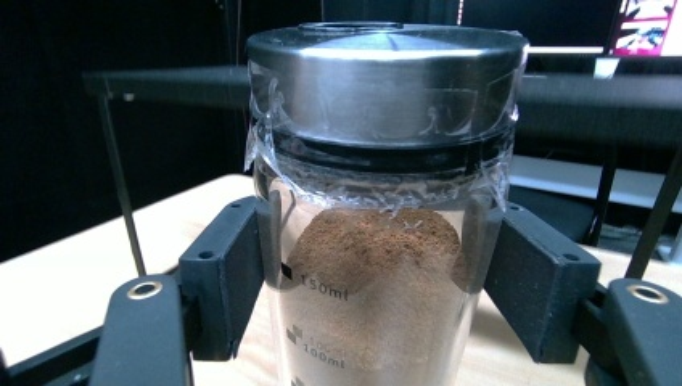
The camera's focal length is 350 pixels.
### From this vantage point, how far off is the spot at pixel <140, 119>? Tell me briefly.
Looks like 117.8 cm.

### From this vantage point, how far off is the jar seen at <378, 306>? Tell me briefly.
Looks like 7.3 cm.

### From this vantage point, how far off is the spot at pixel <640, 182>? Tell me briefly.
Looks like 144.3 cm.

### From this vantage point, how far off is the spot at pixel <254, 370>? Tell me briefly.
Looks like 23.9 cm.

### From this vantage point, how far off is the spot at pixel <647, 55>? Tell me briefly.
Looks like 130.2 cm.

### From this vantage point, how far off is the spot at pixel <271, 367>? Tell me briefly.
Looks like 24.2 cm.

